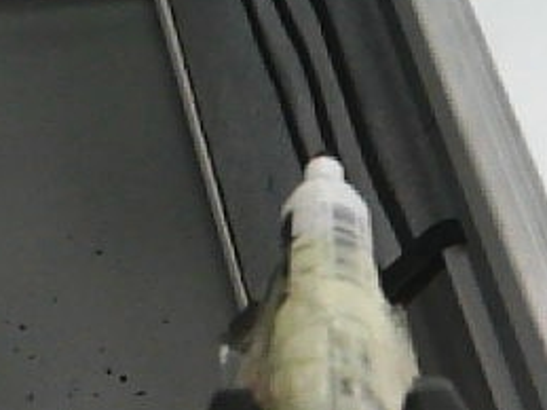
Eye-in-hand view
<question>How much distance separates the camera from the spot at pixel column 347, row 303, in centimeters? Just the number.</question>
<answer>13.2</answer>
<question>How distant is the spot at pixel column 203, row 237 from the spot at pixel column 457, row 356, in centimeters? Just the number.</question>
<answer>75.9</answer>
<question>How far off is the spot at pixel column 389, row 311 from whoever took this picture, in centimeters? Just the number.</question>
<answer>14.4</answer>
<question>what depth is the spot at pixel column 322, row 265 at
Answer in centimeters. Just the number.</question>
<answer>14.0</answer>
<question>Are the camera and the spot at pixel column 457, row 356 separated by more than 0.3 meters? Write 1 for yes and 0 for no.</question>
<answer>1</answer>
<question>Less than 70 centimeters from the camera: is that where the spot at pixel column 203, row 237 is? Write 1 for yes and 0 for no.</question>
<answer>0</answer>
